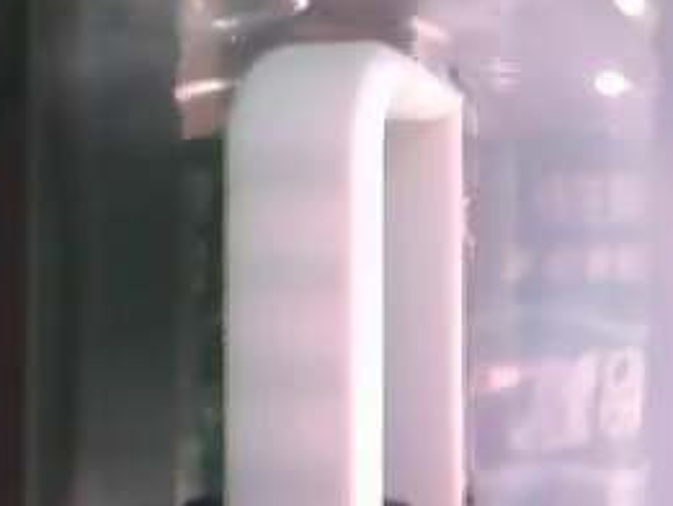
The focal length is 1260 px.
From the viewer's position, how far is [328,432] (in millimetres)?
93

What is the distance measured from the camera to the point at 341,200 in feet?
0.308

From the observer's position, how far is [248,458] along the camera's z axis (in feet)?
0.312

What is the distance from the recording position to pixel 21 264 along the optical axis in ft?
1.002

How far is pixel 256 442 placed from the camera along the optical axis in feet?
0.311

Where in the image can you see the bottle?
[553,161]

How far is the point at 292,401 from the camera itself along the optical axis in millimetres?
94

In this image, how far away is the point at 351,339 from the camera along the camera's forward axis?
0.093 meters

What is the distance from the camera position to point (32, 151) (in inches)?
12.06
